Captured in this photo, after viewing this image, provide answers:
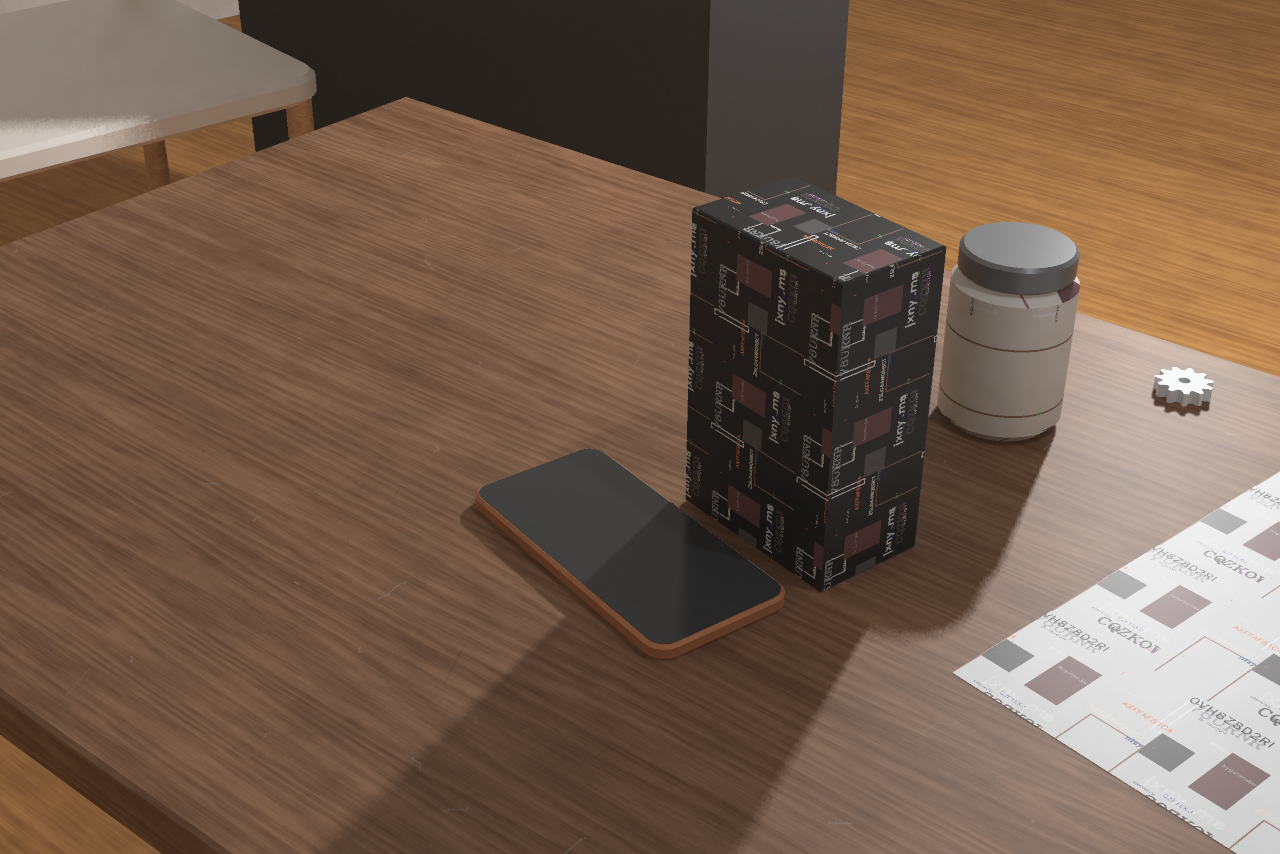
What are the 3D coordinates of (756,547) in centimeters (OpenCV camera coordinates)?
(5.6, 5.8, 83.3)

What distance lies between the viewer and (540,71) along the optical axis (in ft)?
6.254

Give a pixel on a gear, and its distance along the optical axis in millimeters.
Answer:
(1183,386), 958 millimeters

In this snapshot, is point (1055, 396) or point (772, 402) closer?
point (772, 402)

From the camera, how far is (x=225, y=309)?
1.048 metres

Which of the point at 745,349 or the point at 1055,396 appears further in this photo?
the point at 1055,396

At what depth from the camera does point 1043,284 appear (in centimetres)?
87.2

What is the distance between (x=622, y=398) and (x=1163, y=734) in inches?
14.15

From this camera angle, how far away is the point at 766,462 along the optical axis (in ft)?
2.640

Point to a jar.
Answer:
[1009, 330]

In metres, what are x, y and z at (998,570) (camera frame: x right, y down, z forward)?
(0.170, 0.068, 0.820)

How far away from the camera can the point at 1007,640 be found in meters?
0.774

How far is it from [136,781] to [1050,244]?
0.516 meters

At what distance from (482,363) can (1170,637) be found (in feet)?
1.357

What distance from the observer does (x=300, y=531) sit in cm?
84.5

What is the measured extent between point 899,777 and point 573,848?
13.6 centimetres

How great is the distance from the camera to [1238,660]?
763mm

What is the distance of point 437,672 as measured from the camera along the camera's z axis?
2.468ft

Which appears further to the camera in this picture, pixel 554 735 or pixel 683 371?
pixel 683 371
